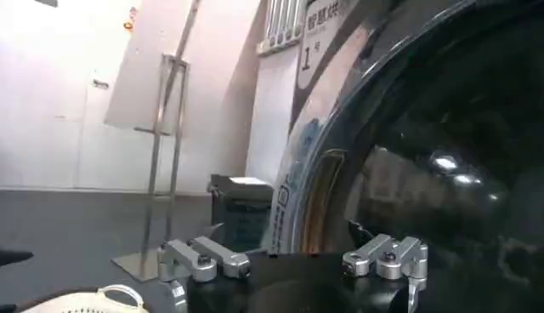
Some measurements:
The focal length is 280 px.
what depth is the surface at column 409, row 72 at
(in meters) 0.25 m
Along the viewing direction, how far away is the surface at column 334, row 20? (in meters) 0.34 m
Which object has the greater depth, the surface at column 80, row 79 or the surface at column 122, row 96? the surface at column 80, row 79
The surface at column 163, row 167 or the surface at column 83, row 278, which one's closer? the surface at column 83, row 278
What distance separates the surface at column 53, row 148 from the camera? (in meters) 2.75 m
